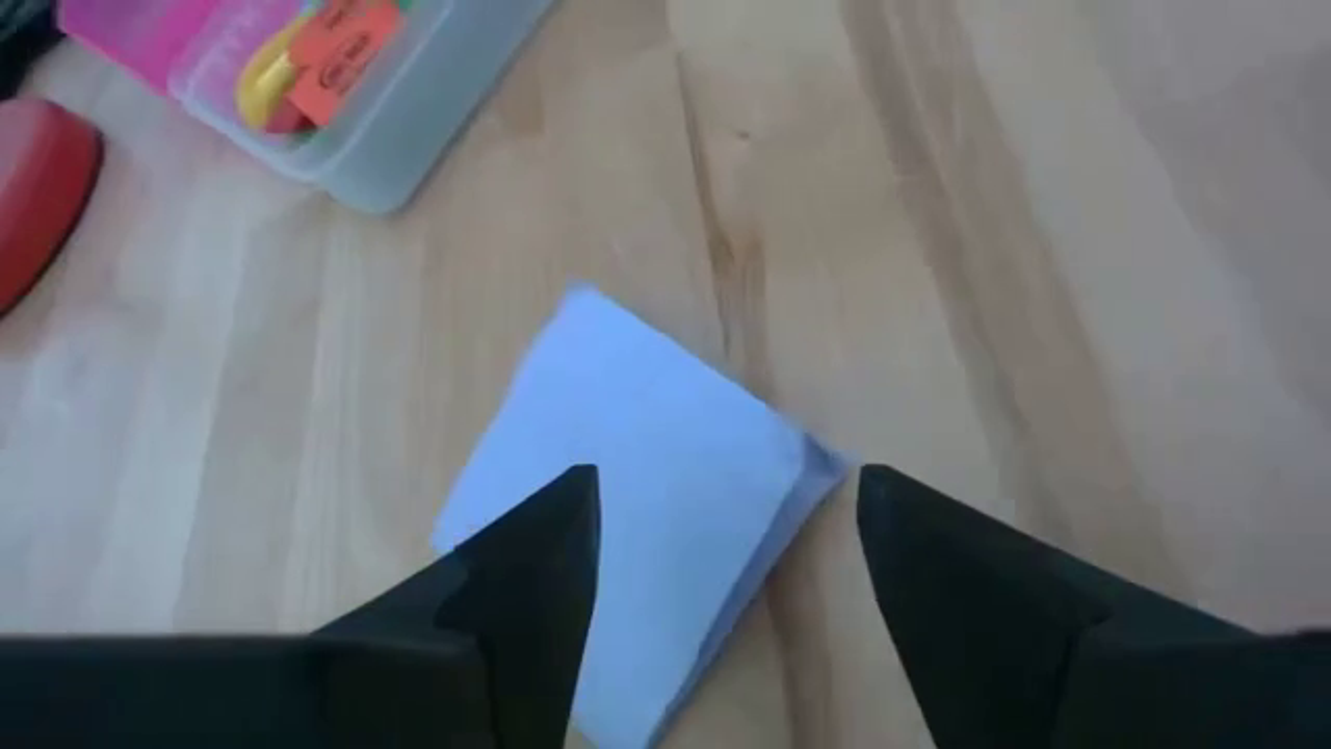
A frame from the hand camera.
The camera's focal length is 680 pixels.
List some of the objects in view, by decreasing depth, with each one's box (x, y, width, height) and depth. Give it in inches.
1. yellow plastic object: [235, 15, 75, 116], 10.2 in
2. red object: [285, 0, 116, 127], 9.2 in
3. clear plastic container: [166, 0, 387, 214], 8.2 in
4. folded white cloth: [433, 287, 413, 462], 5.1 in

